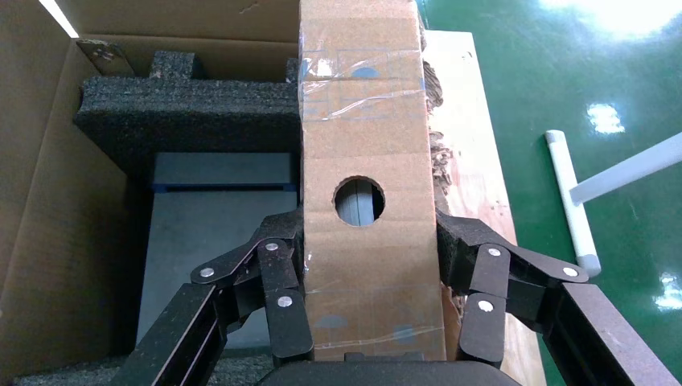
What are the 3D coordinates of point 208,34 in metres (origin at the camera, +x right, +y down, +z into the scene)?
(-0.134, -0.161, 0.347)

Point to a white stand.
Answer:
(570, 201)

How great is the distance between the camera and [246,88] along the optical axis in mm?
350

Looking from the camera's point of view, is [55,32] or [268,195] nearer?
[55,32]

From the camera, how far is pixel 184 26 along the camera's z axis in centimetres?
33.6

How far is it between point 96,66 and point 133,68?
0.114 feet

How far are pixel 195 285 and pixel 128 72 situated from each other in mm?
362

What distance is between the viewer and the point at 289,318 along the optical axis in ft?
0.284

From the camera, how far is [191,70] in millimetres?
348

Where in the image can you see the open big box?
(32,201)

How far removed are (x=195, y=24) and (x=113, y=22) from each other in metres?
0.071

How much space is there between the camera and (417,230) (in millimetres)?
133

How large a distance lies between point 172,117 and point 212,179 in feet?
0.270

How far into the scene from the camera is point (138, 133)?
0.348m

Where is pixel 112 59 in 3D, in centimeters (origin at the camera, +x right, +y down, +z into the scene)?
(-23.4, -14.0, 35.3)

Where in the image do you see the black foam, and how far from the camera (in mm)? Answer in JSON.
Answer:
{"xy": [186, 108], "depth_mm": 330}

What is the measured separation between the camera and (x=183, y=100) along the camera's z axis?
33.2cm

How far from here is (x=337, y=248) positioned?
13.0 cm

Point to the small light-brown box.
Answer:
(362, 121)
